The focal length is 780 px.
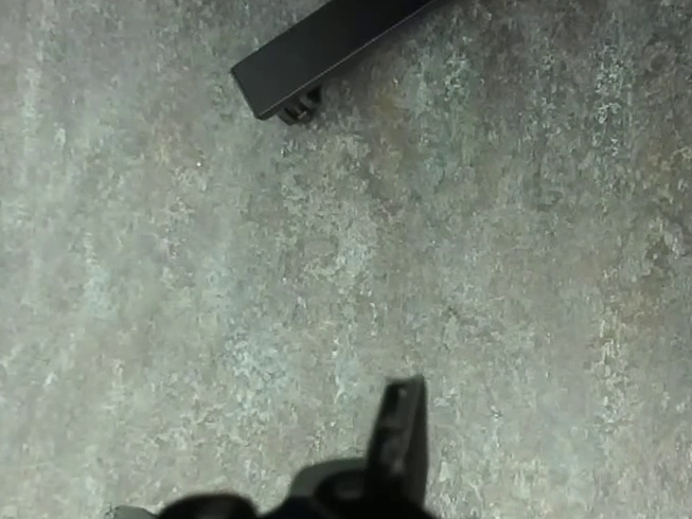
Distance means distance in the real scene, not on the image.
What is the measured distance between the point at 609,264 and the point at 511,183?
15.3 cm

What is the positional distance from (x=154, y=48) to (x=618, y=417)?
0.768 meters

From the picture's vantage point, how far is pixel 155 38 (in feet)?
3.637

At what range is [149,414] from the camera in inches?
42.86

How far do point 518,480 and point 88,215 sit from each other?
676mm

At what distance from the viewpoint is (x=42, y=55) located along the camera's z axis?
116.8cm

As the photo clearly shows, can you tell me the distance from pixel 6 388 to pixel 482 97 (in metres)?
0.768

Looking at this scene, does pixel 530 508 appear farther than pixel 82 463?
No

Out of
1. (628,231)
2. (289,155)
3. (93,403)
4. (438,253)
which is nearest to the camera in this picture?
(628,231)

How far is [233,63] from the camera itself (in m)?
1.066

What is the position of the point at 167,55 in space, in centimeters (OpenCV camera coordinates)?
(-22.7, -26.6, 110.0)

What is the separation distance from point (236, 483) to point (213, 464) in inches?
1.61

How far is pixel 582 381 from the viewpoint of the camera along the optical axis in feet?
2.900

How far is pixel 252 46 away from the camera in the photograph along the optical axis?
1058 mm

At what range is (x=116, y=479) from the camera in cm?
110.3

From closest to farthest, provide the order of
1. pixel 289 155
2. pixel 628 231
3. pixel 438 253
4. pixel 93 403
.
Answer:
pixel 628 231, pixel 438 253, pixel 289 155, pixel 93 403

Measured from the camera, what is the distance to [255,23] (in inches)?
41.63

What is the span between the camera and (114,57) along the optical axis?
1128mm

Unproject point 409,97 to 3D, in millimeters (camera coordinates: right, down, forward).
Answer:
(81, -200, 978)

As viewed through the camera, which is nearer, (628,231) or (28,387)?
(628,231)

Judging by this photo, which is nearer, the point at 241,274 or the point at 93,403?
the point at 241,274

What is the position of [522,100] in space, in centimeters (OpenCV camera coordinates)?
(21.3, -19.2, 92.7)

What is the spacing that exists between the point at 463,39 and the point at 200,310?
485 mm
